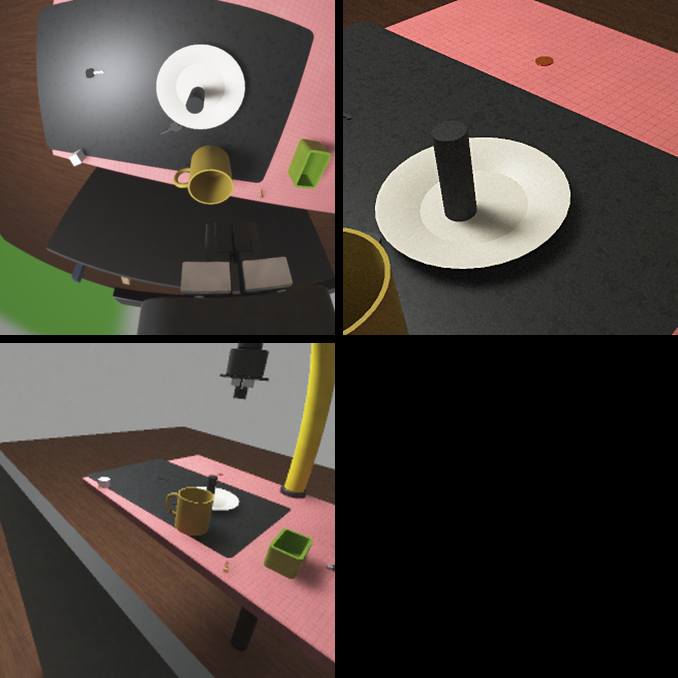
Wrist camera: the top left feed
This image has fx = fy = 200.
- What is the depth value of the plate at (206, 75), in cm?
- About 34 centimetres
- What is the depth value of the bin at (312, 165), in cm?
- About 39 centimetres
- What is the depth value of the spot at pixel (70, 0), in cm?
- About 28 centimetres
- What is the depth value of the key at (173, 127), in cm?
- About 41 centimetres
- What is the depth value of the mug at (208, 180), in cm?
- About 46 centimetres
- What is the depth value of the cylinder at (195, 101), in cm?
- About 29 centimetres
